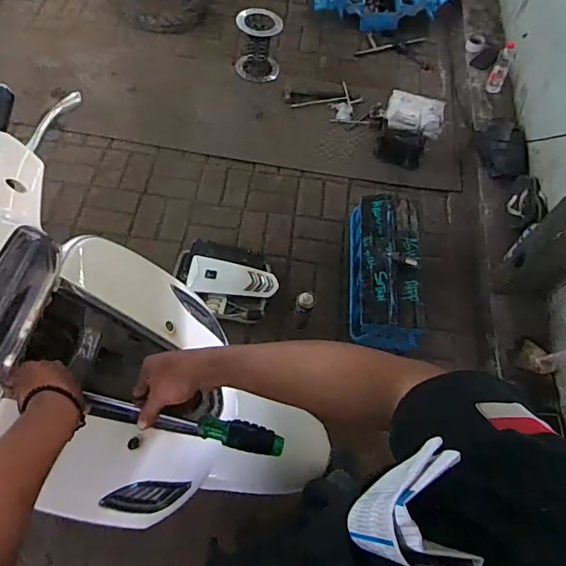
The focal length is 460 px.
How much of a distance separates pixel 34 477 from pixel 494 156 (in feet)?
6.515

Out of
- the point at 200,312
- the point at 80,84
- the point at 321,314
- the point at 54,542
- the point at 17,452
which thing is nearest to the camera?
the point at 17,452

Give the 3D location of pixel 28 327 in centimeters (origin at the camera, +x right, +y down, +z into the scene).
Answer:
(-30.6, 5.4, 55.3)

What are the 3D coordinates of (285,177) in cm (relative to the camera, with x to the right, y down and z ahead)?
(1.0, -46.0, 202.2)

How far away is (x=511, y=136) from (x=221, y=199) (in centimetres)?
122.1

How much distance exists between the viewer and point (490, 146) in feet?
6.350

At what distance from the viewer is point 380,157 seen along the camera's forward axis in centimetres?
213.8

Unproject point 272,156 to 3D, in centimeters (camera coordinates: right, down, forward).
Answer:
(-5.3, -60.8, 222.0)

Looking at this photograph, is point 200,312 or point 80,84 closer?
point 200,312

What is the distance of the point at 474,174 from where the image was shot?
76.21 inches

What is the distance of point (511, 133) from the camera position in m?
1.901

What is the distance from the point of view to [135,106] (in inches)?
85.97

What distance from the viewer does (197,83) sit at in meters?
2.316

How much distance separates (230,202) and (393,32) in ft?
4.667

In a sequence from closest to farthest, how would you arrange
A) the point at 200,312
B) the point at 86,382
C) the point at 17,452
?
the point at 17,452 → the point at 86,382 → the point at 200,312

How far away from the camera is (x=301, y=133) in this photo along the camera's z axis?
224.6cm

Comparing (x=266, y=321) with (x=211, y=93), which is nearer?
(x=266, y=321)

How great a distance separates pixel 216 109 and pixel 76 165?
2.352 ft

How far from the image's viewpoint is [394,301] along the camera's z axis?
4.957ft

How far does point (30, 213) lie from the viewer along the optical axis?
1.881 ft

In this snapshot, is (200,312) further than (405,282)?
No

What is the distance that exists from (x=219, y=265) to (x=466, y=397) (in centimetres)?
134.2

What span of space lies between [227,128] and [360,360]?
1.989 meters
